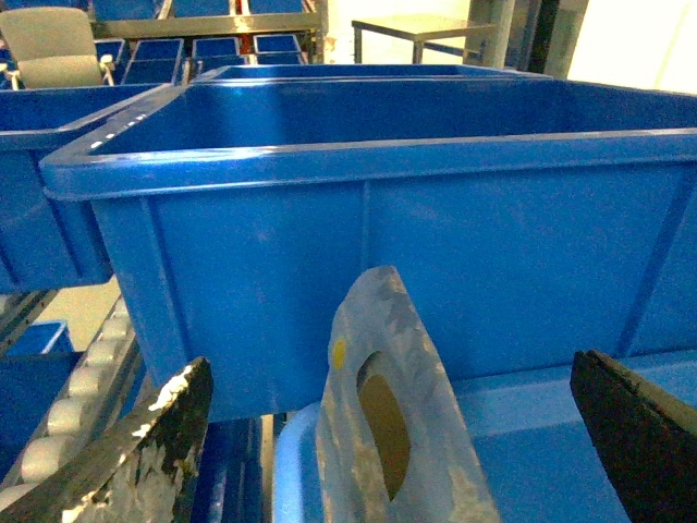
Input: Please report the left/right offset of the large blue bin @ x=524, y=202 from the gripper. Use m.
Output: Right 0.081 metres
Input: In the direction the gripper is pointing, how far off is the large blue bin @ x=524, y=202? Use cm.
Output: ~14.5 centimetres
